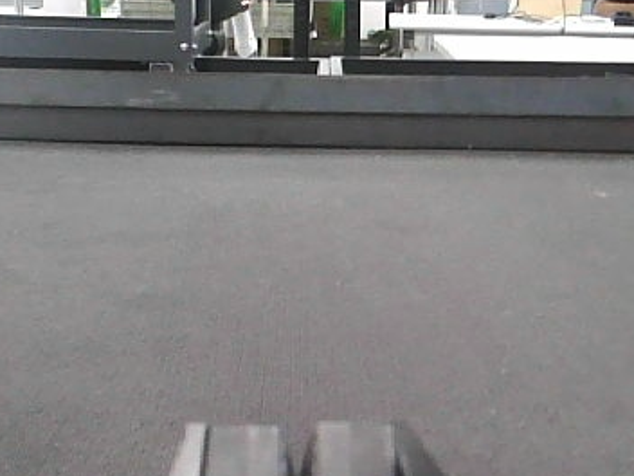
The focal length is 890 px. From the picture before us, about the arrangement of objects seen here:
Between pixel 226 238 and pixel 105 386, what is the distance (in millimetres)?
255

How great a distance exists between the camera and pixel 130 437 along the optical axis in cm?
43.1

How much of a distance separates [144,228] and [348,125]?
0.349 m

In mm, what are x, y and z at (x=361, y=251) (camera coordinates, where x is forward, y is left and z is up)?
(689, -34, -10)

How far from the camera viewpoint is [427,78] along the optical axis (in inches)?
39.10

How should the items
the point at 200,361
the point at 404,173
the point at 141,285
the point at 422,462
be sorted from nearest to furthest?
the point at 422,462 < the point at 200,361 < the point at 141,285 < the point at 404,173

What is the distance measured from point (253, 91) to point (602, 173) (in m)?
0.382

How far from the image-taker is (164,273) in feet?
2.106

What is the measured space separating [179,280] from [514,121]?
51.4cm

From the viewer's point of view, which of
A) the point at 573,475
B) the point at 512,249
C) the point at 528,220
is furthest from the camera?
the point at 528,220

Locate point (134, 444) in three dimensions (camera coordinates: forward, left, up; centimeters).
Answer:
(42.6, 8.8, -9.9)

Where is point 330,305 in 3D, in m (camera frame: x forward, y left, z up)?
(0.590, -0.009, -0.045)

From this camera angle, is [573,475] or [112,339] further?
[112,339]

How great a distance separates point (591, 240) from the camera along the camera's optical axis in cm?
72.1

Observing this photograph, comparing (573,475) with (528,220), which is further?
(528,220)

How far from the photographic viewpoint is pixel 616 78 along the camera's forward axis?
3.221ft

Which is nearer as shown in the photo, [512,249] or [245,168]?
[512,249]

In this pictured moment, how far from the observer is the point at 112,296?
598 mm

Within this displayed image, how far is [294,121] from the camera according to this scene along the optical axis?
3.302 feet

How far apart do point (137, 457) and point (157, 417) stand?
0.037 m

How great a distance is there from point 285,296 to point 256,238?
12.5 cm

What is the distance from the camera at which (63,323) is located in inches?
21.86

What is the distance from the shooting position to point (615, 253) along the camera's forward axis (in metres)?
0.691
